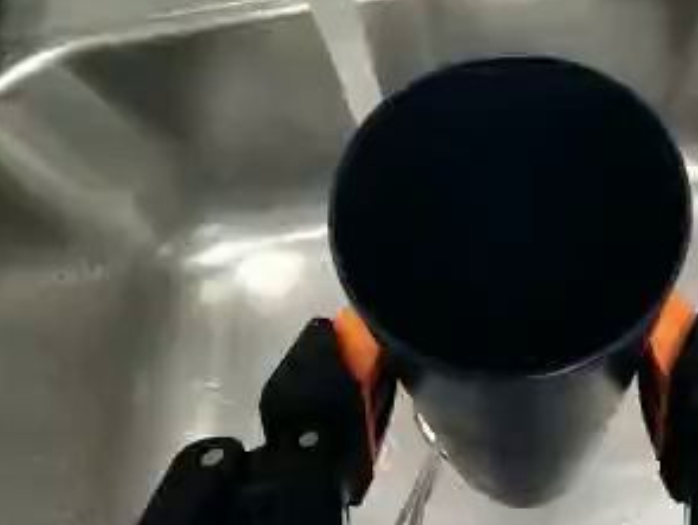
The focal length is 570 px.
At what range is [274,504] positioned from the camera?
12.7 cm

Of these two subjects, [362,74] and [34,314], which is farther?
[34,314]

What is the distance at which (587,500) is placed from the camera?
0.397m

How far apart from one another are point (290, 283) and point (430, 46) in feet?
0.761

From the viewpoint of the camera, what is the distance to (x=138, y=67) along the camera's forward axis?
389 mm

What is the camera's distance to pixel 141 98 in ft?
1.334

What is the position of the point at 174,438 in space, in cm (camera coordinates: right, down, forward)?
(-11.7, 12.3, 47.6)

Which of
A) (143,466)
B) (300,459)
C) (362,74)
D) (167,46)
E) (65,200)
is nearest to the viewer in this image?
(300,459)

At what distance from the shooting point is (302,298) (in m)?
0.500

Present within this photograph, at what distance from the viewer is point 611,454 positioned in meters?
0.399

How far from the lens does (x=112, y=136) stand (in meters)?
0.422

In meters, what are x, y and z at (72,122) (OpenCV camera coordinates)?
(-0.166, -0.090, 0.404)

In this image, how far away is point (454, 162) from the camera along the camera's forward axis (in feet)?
0.508

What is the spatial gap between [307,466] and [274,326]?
14.65 inches

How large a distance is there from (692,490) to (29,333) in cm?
37.0

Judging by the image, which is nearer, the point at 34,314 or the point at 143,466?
the point at 34,314

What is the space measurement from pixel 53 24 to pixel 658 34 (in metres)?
0.393
